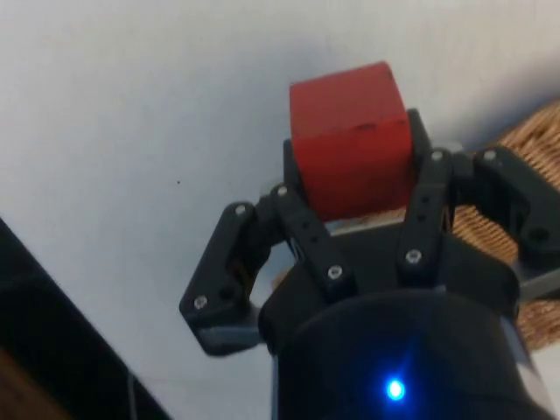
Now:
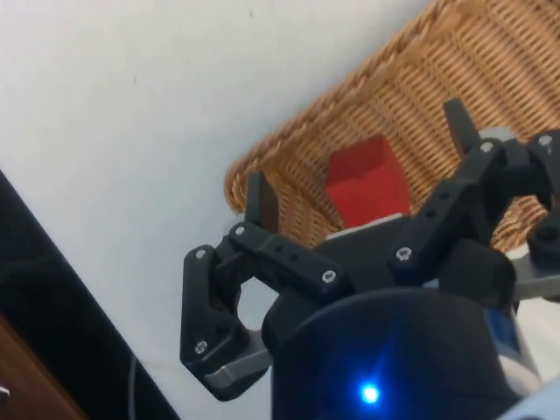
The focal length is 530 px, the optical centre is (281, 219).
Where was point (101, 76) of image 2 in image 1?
[143, 178]
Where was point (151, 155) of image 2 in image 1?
[191, 244]
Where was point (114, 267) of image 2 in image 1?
[147, 338]
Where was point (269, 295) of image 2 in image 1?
hidden
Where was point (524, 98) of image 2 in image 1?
out of view
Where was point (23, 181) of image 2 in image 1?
[56, 267]
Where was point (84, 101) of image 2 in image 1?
[124, 199]
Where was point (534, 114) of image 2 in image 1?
out of view
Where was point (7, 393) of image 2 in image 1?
out of view
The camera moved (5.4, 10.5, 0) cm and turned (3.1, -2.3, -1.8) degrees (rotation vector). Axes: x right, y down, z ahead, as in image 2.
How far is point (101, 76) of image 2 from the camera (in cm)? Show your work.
Same point in image 1: (143, 178)
Lens distortion: small
Without the rotation = (143, 178) rotated by (-3.1, 2.3, 1.8) degrees = (167, 203)
Parallax in y = 203 − 76 = 127 px
Pixels from centre = 203 − 219 = -16 px
Depth = (focal length × move down − pixels from centre × move ahead) ÷ parallax = (530 × 10.5 − (-16) × 0) ÷ 127 = (5565 − 0) ÷ 127 = 5565 ÷ 127 = 43.8 cm
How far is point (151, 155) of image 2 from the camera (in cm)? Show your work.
Same point in image 1: (191, 244)
Lens distortion: small
Without the rotation = (191, 244) rotated by (-3.1, 2.3, 1.8) degrees = (211, 270)
Parallax in y = 270 − 155 = 115 px
Pixels from centre = 270 − 219 = 51 px
Depth = (focal length × move down − pixels from centre × move ahead) ÷ parallax = (530 × 10.5 − 51 × 0) ÷ 115 = (5565 − 0) ÷ 115 = 5565 ÷ 115 = 48.4 cm
